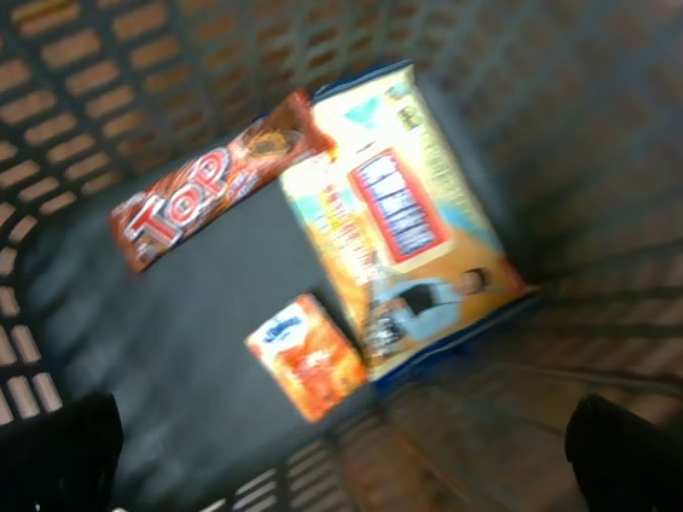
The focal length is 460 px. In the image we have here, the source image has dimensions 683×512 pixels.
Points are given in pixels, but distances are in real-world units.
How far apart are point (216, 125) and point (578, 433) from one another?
1.052 feet

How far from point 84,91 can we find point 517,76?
274mm

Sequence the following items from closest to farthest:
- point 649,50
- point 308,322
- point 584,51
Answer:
point 649,50
point 584,51
point 308,322

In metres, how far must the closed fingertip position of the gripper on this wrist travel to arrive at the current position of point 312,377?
0.223

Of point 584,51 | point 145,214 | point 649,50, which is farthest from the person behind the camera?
point 145,214

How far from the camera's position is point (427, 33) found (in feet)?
1.175

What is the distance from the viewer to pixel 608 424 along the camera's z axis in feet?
0.266

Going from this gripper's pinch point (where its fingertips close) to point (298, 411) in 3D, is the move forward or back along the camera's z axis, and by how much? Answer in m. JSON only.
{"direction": "forward", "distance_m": 0.228}

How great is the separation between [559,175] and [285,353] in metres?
0.226

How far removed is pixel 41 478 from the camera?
7.5 cm

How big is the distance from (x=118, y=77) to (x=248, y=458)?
0.256 metres

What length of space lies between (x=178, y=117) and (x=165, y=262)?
10.7 centimetres

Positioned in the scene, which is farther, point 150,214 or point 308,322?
point 150,214

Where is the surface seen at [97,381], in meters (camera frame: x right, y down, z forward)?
(-0.172, 0.089, 0.323)

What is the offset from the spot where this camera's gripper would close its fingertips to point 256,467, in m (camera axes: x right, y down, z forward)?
(-0.056, 0.109, 0.216)

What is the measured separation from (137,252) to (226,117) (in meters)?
0.121

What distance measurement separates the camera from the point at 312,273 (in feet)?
1.158

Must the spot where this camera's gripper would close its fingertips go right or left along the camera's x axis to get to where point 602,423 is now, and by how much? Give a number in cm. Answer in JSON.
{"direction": "right", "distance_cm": 4.8}

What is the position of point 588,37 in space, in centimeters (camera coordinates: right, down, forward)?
(13.8, -12.2, 25.6)

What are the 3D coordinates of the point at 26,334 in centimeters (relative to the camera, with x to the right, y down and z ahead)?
(-20.9, 5.2, 30.4)

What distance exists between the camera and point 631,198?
0.275 metres

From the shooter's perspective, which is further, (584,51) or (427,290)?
(427,290)

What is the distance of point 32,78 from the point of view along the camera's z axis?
240mm

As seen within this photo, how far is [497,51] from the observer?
0.320 metres

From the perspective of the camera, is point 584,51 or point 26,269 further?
point 26,269

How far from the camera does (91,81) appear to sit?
0.851 ft

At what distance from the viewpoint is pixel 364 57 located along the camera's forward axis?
0.368 m
